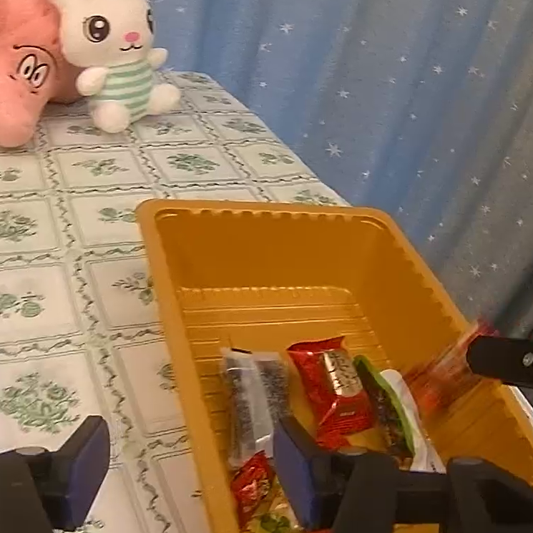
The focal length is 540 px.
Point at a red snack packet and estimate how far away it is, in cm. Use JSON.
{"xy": [336, 395], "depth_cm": 32.6}
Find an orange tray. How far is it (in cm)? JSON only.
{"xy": [249, 276], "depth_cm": 42.5}
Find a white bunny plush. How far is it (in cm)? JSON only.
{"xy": [106, 28], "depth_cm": 50.9}
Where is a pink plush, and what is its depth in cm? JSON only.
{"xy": [18, 69], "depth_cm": 52.2}
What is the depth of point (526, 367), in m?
0.18
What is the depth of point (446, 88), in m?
0.91
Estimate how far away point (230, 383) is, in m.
0.33
